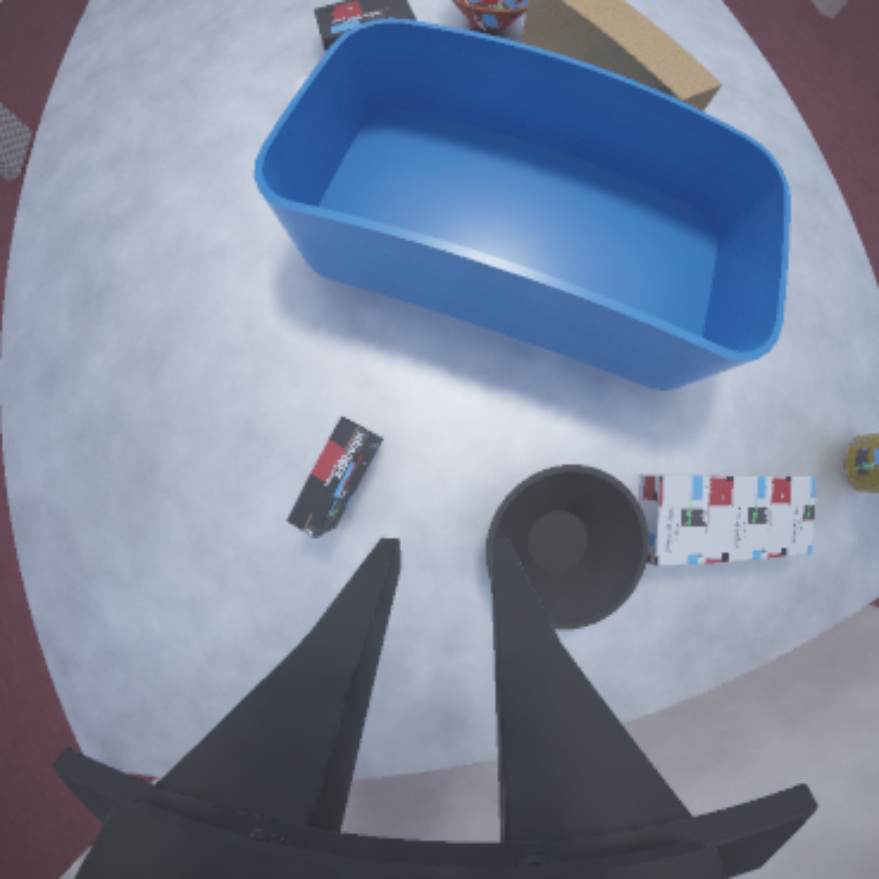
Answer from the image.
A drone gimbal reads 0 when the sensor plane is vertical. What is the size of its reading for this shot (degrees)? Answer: 87
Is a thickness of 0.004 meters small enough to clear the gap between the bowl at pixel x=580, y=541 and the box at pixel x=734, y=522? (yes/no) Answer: Yes
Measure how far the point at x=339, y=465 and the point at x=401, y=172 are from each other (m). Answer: 0.230
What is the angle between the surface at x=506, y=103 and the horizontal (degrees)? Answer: 90
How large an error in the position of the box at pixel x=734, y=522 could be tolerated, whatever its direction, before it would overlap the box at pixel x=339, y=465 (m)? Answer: 0.181
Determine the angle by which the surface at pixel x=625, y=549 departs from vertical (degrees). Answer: 37
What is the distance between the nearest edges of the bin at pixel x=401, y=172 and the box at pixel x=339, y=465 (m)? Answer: 0.092
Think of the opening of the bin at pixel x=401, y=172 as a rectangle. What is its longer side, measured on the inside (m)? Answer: 0.311
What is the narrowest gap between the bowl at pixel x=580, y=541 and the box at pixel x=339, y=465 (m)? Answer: 0.085
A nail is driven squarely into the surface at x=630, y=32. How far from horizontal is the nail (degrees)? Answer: 89
